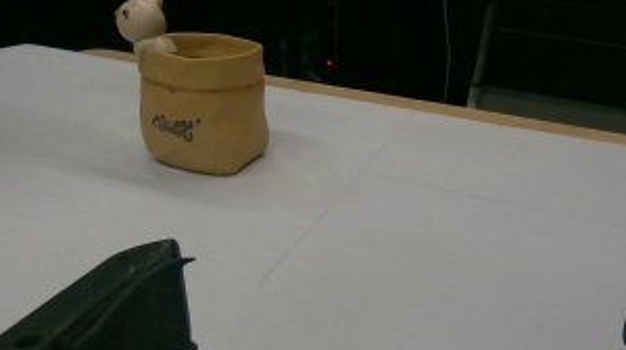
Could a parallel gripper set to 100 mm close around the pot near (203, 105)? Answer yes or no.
Yes

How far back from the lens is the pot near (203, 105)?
27.7 cm

